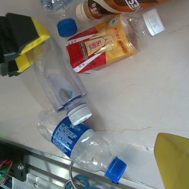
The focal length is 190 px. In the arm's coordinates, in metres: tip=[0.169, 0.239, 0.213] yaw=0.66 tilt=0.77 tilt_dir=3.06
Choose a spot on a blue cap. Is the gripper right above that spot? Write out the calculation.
Blue cap: at (115, 170)
Going straight down, the gripper lands at: (158, 102)
Error right in the image ≈ -0.046 m
Error up in the image ≈ -0.092 m
Image right, in the arm's axes = (cos(yaw), sin(yaw)) = (cos(0.66), sin(0.66)) = (0.790, 0.613)
Image up, in the arm's axes = (-sin(yaw), cos(yaw)) = (-0.613, 0.790)
Move = error right × image right + error up × image up = -0.046 × (0.790, 0.613) + (-0.092) × (-0.613, 0.790) = (0.020, -0.101) m
New position = tip + move = (0.169, 0.239) + (0.020, -0.101) = (0.189, 0.138) m
Length of the move = √(0.020² + (-0.101)²) = 0.103 m
Lined up (within 0.02 m)? 0.103 ≥ 0.02, so no
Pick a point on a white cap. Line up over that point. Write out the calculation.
White cap: at (79, 115)
Going straight down, the gripper lands at: (158, 102)
Error right in the image ≈ -0.095 m
Error up in the image ≈ -0.020 m
Image right, in the arm's axes = (cos(yaw), sin(yaw)) = (cos(0.66), sin(0.66)) = (0.790, 0.613)
Image up, in the arm's axes = (-sin(yaw), cos(yaw)) = (-0.613, 0.790)
Move = error right × image right + error up × image up = -0.095 × (0.790, 0.613) + (-0.020) × (-0.613, 0.790) = (-0.063, -0.074) m
New position = tip + move = (0.169, 0.239) + (-0.063, -0.074) = (0.106, 0.165) m
Length of the move = √((-0.063)² + (-0.074)²) = 0.097 m
Lined up before moving (within 0.02 m)? 0.097 ≥ 0.02, so no
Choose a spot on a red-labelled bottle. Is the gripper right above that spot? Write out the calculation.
Red-labelled bottle: at (104, 49)
Going straight down, the gripper lands at: (158, 102)
Error right in the image ≈ -0.054 m
Error up in the image ≈ 0.071 m
Image right, in the arm's axes = (cos(yaw), sin(yaw)) = (cos(0.66), sin(0.66)) = (0.790, 0.613)
Image up, in the arm's axes = (-sin(yaw), cos(yaw)) = (-0.613, 0.790)
Move = error right × image right + error up × image up = -0.054 × (0.790, 0.613) + 0.071 × (-0.613, 0.790) = (-0.086, 0.023) m
New position = tip + move = (0.169, 0.239) + (-0.086, 0.023) = (0.083, 0.262) m
Length of the move = √((-0.086)² + 0.023²) = 0.089 m
Lined up (within 0.02 m)? 0.089 ≥ 0.02, so no
